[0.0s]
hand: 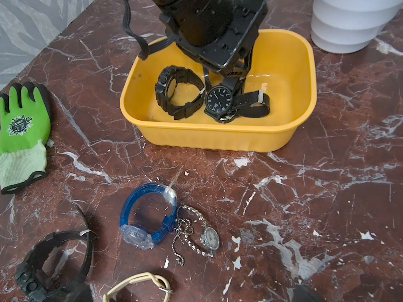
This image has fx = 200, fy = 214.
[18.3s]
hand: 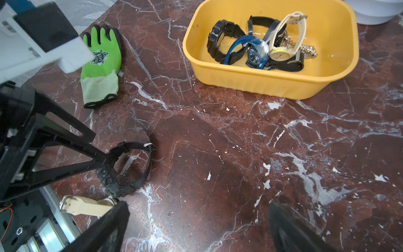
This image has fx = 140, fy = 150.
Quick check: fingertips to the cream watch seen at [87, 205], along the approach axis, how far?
2.8 inches.
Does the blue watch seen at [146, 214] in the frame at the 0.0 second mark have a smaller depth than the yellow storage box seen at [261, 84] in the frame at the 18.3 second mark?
No.
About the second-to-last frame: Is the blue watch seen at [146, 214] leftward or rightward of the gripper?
Left.
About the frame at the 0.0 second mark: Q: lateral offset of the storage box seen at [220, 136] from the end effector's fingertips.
1.4 inches right.
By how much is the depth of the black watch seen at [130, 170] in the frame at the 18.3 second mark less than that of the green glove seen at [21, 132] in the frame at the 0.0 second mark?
4.9 inches.
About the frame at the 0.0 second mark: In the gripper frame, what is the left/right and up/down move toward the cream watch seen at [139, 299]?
2.4 inches left and 5.3 inches down.
